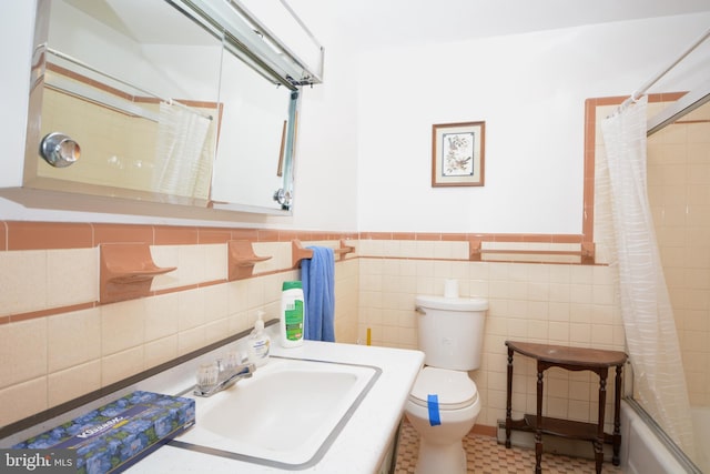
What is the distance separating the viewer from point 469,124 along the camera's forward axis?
2.25m

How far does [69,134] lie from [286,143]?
812mm

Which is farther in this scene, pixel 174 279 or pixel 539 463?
pixel 539 463

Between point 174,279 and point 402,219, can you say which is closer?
point 174,279

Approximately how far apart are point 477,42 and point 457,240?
3.99 ft

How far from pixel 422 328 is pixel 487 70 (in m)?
1.61

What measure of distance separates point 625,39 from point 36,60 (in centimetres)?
260

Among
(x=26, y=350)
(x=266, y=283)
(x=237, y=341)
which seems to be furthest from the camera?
(x=266, y=283)

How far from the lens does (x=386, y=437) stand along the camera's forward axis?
0.69 metres

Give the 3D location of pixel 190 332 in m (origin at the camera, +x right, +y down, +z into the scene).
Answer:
(-0.43, 0.25, 0.96)

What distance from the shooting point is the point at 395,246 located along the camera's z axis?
2.39m

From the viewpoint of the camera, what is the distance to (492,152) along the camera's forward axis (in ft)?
7.29

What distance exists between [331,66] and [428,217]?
106 centimetres

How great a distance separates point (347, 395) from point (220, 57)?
947mm

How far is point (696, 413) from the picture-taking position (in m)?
1.88

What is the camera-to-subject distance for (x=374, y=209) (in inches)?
95.9

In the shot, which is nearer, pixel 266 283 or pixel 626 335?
pixel 266 283

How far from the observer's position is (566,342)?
6.85ft

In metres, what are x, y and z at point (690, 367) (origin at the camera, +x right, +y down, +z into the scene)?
(1.75, 0.68, 1.91)

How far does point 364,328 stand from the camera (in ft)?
7.99

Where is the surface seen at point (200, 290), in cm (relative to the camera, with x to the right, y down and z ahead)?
(-42, 14, 100)

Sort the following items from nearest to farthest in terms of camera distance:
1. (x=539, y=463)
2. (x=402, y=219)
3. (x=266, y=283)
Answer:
(x=266, y=283) < (x=539, y=463) < (x=402, y=219)

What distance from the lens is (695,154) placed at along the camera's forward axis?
1.89 metres
